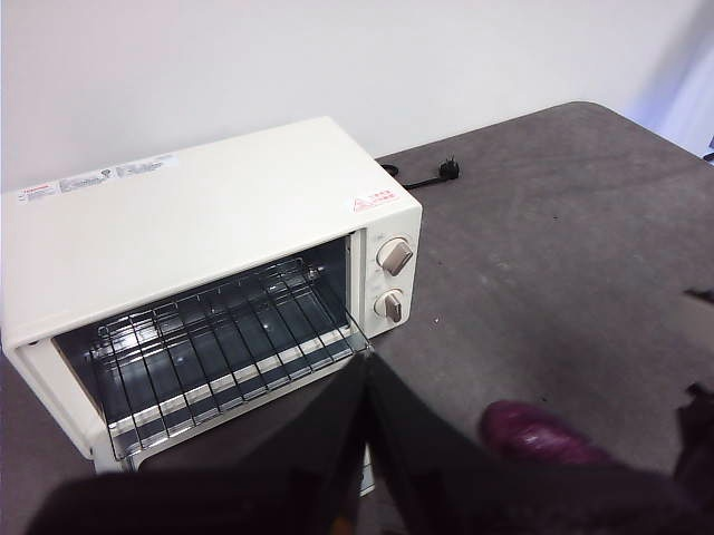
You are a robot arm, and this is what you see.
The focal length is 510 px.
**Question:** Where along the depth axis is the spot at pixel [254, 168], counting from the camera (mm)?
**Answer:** 529 millimeters.

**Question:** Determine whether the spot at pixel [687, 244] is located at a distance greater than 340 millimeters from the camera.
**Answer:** Yes.

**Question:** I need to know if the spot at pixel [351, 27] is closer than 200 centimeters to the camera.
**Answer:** Yes.

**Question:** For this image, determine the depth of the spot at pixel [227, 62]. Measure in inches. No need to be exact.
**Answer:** 27 inches.

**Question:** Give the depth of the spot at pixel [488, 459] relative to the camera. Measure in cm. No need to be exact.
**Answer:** 8 centimeters.

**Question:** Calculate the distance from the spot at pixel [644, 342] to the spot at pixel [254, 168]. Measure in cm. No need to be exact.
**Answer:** 51 centimeters.

